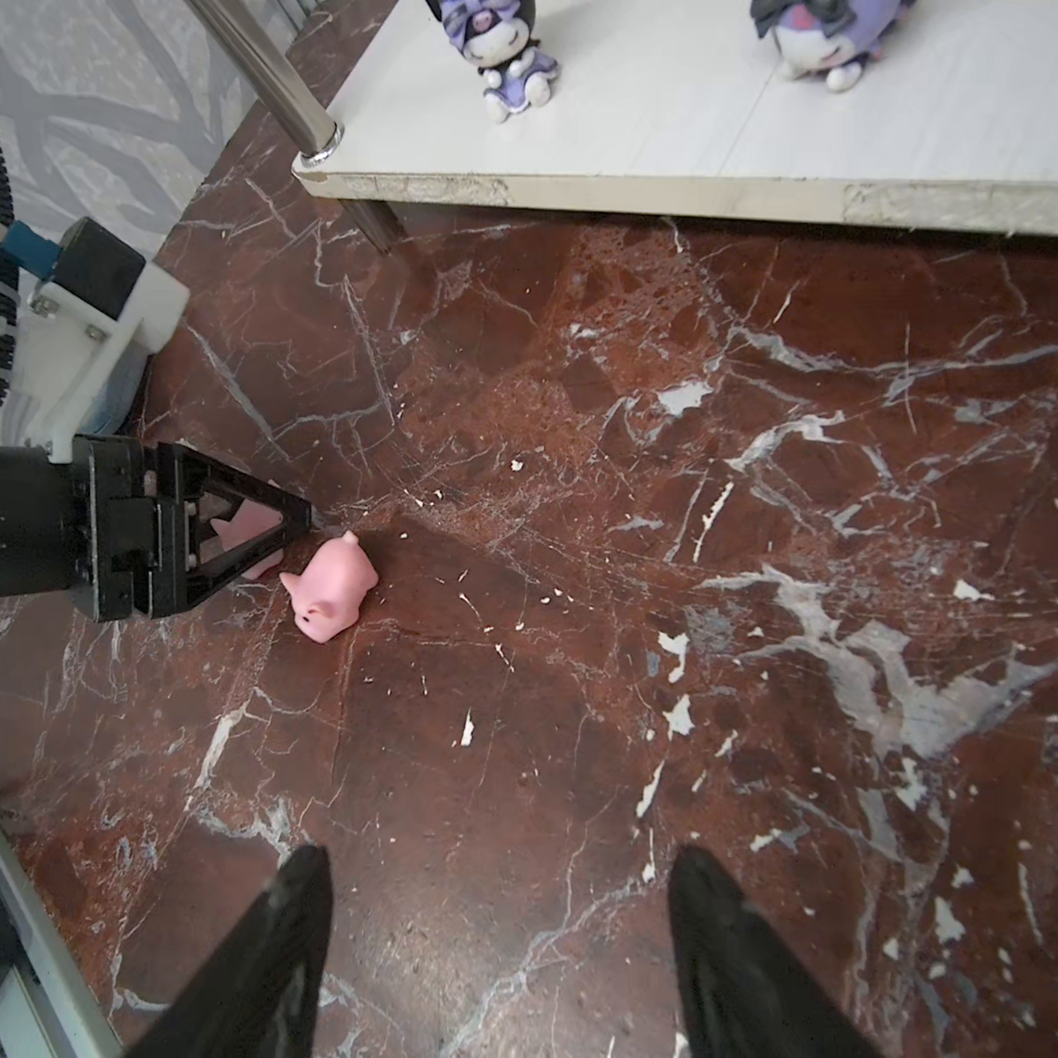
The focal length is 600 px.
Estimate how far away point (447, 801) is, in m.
0.234
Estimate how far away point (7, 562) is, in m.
0.226
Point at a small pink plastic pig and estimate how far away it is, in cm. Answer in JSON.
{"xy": [329, 592], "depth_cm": 27.2}
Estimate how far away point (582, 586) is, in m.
0.242
